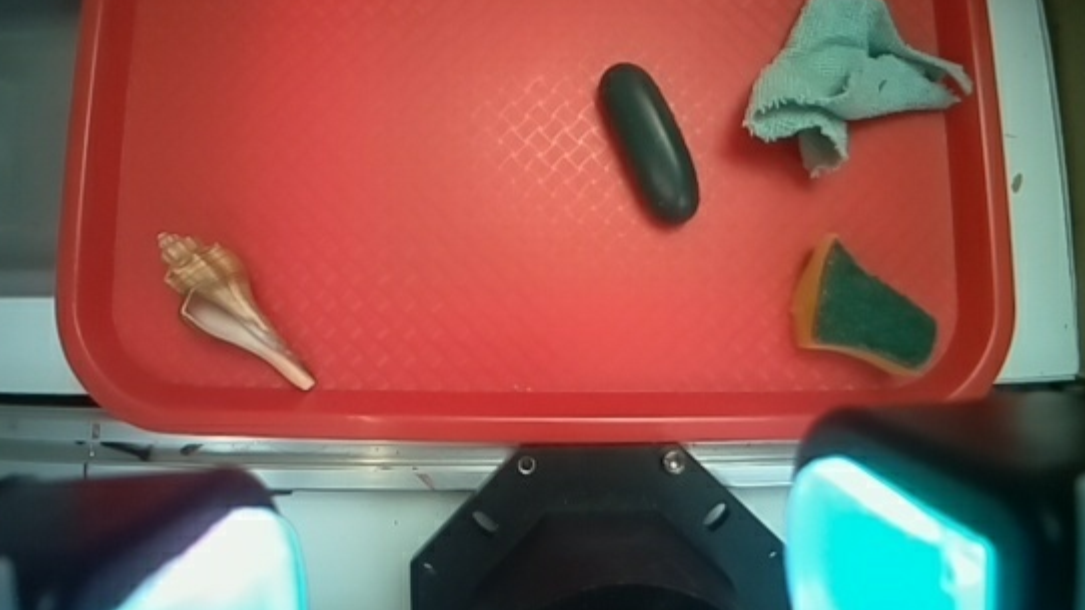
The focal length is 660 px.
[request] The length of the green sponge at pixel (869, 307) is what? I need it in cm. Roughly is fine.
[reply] Approximately 6 centimeters.
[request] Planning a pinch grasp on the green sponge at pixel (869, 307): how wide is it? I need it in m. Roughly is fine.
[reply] Approximately 0.04 meters.
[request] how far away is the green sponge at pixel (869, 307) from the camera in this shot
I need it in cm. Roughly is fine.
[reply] Approximately 27 centimeters.
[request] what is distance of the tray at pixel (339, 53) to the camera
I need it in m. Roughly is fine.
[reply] Approximately 0.31 meters.
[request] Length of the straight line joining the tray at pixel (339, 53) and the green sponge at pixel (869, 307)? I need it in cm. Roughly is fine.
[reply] Approximately 26 centimeters.
